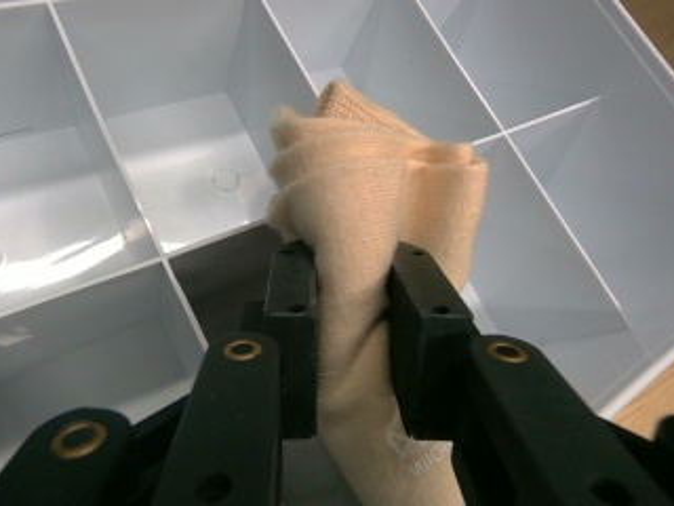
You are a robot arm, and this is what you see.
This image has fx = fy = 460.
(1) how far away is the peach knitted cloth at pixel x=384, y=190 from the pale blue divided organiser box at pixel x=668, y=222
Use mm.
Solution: 144 mm
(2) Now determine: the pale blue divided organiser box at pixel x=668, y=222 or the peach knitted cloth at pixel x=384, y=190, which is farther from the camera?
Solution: The pale blue divided organiser box
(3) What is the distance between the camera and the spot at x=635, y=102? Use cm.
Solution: 17.8 cm
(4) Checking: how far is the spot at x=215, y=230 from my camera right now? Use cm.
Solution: 16.6 cm
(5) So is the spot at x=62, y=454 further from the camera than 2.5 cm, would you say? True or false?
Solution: True
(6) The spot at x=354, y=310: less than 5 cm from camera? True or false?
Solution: False
